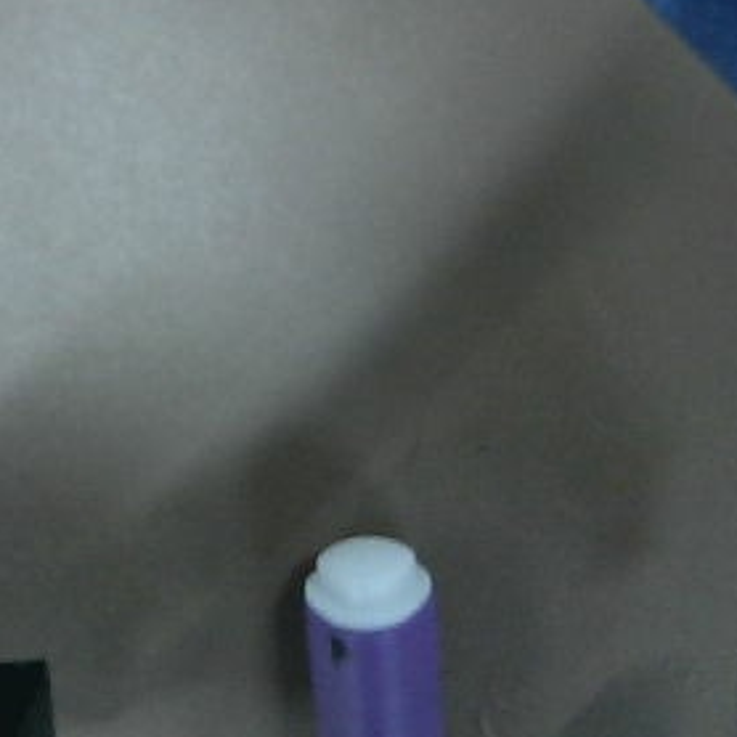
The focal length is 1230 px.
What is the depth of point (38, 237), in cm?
14.7
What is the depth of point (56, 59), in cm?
14.2
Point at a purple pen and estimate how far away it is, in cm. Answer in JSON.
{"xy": [369, 589], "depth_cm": 14.6}
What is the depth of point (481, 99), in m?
0.143
